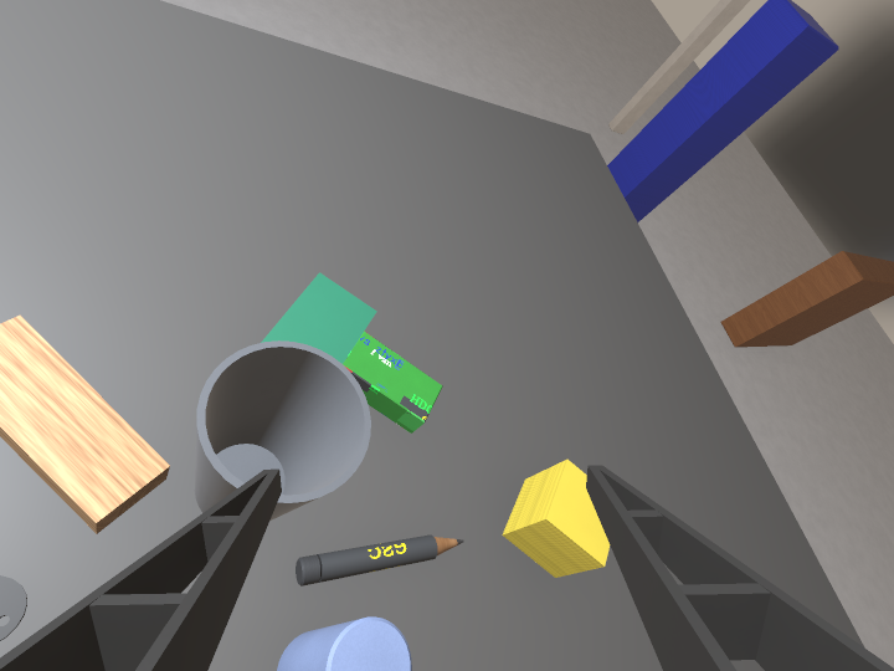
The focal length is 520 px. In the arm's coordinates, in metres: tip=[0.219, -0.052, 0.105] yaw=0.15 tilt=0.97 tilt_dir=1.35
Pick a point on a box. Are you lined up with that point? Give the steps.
Box: at (392, 383)
Spot straight below the gripper: (264, 583)
Offset right in the picture ~ 0.058 m
Offset up in the picture ~ 0.120 m
Picture right, in the arm's axes = (cos(yaw), sin(yaw)) = (cos(0.15), sin(0.15)) = (0.989, 0.149)
Picture up, in the arm's axes = (-sin(yaw), cos(yaw)) = (-0.149, 0.989)
Move = offset right * picture right + offset up * picture up = 0.058 * (0.989, 0.149) + 0.120 * (-0.149, 0.989) = (0.039, 0.127) m
Goal = tip + move = (0.219, -0.052) + (0.039, 0.127) = (0.258, 0.075) m
Length of the move = sqrt(0.039**2 + 0.127**2) = 0.133 m
Lined up (within 0.02 m)? 0.133 >= 0.02, so no
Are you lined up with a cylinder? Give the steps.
Cylinder: at (349, 648)
Spot straight below the gripper: (264, 583)
Offset right in the picture ~ 0.020 m
Offset up in the picture ~ -0.031 m
Picture right, in the arm's axes = (cos(yaw), sin(yaw)) = (cos(0.15), sin(0.15)) = (0.989, 0.149)
Picture up, in the arm's axes = (-sin(yaw), cos(yaw)) = (-0.149, 0.989)
Move = offset right * picture right + offset up * picture up = 0.020 * (0.989, 0.149) + (-0.031) * (-0.149, 0.989) = (0.024, -0.028) m
Goal = tip + move = (0.219, -0.052) + (0.024, -0.028) = (0.243, -0.080) m
Length of the move = sqrt(0.024**2 + (-0.028)**2) = 0.037 m
Lined up (within 0.02 m)? 0.037 >= 0.02, so no
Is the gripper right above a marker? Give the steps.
Marker: at (370, 558)
Spot straight below the gripper: (264, 583)
Offset right in the picture ~ 0.052 m
Offset up in the picture ~ 0.013 m
Picture right, in the arm's axes = (cos(yaw), sin(yaw)) = (cos(0.15), sin(0.15)) = (0.989, 0.149)
Picture up, in the arm's axes = (-sin(yaw), cos(yaw)) = (-0.149, 0.989)
Move = offset right * picture right + offset up * picture up = 0.052 * (0.989, 0.149) + 0.013 * (-0.149, 0.989) = (0.049, 0.021) m
Goal = tip + move = (0.219, -0.052) + (0.049, 0.021) = (0.268, -0.031) m
Length of the move = sqrt(0.049**2 + 0.021**2) = 0.053 m
Lined up (within 0.02 m)? 0.053 >= 0.02, so no
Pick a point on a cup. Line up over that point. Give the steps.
Cup: at (279, 424)
Spot straight below the gripper: (264, 583)
Offset right in the picture ~ -0.012 m, after correcting for the viewing angle (in raw pixels, the point is right of the landing spot)
Offset up in the picture ~ 0.074 m
Picture right, in the arm's axes = (cos(yaw), sin(yaw)) = (cos(0.15), sin(0.15)) = (0.989, 0.149)
Picture up, in the arm's axes = (-sin(yaw), cos(yaw)) = (-0.149, 0.989)
Move = offset right * picture right + offset up * picture up = -0.012 * (0.989, 0.149) + 0.074 * (-0.149, 0.989) = (-0.023, 0.071) m
Goal = tip + move = (0.219, -0.052) + (-0.023, 0.071) = (0.196, 0.019) m
Length of the move = sqrt((-0.023)**2 + 0.071**2) = 0.075 m
Lined up before moving (within 0.02 m)? 0.075 >= 0.02, so no
